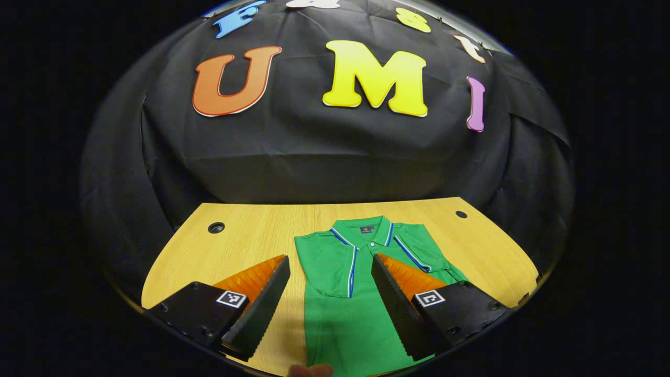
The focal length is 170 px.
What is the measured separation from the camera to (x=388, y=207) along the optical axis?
546 mm

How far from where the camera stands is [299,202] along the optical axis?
551mm

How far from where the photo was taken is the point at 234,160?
0.44 m

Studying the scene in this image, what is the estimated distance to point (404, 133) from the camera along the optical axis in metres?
0.47

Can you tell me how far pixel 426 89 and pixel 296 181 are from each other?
1.881 feet

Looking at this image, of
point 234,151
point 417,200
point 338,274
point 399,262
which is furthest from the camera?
point 417,200

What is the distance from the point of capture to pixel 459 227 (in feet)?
1.40

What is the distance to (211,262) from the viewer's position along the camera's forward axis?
0.876 ft

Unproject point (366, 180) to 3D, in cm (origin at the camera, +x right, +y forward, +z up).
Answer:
(10.7, 54.2, 3.9)

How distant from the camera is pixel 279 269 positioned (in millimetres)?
113

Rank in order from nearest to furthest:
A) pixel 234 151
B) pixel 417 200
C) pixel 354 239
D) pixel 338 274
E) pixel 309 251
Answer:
pixel 338 274 → pixel 309 251 → pixel 354 239 → pixel 234 151 → pixel 417 200

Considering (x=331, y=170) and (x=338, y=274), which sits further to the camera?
(x=331, y=170)

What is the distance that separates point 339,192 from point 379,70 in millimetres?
481

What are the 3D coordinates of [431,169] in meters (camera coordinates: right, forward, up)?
(0.361, 0.542, 0.093)

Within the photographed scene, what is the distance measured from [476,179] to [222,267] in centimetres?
103.2

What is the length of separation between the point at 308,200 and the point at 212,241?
1.104 feet

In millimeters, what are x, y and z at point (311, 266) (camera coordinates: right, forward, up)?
(-45, 301, -169)

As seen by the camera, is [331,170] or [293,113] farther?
[331,170]

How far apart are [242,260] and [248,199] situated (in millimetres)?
276

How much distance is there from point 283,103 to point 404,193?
539 millimetres

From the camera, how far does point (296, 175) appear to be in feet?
1.65

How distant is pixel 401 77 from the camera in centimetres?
39.0

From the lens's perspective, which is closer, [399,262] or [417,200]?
[399,262]
